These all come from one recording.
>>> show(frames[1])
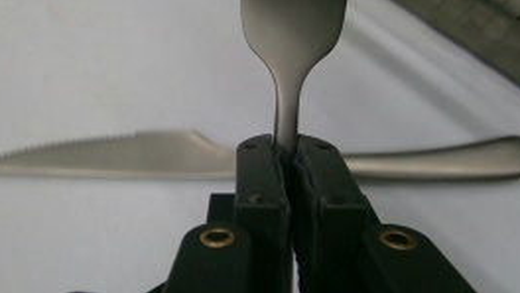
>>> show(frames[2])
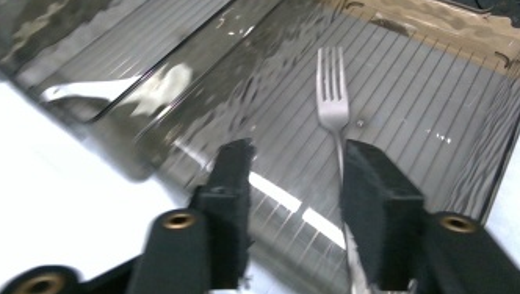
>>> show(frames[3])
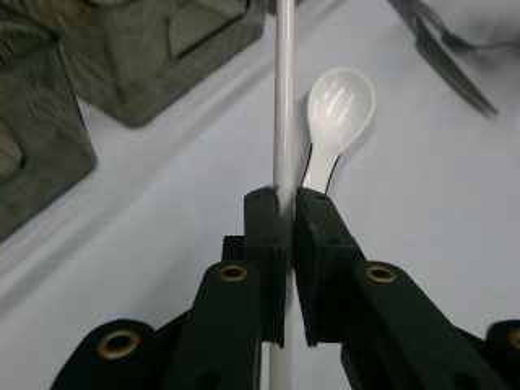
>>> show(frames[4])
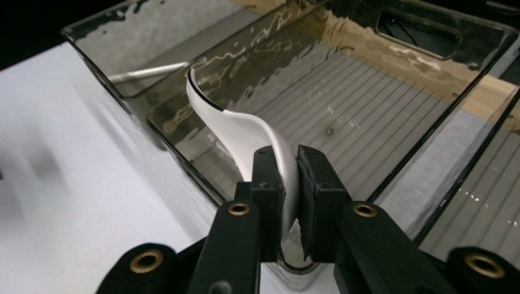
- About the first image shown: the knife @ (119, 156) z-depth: 183 millimeters
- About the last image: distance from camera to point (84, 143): 289 millimeters
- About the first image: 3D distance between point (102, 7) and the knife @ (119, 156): 84 millimeters
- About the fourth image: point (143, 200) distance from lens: 240 millimeters
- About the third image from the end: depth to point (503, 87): 248 millimeters
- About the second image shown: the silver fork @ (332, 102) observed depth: 263 millimeters
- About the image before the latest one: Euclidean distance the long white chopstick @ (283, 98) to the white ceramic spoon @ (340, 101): 127 millimeters
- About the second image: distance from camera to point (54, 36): 313 millimeters
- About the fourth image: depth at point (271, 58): 290 millimeters
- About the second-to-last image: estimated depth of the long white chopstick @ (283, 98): 119 millimeters
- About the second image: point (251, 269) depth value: 208 millimeters
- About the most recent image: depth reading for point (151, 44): 351 millimeters
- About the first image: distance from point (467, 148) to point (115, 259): 147 millimeters
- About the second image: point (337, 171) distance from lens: 236 millimeters
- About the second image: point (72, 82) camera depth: 298 millimeters
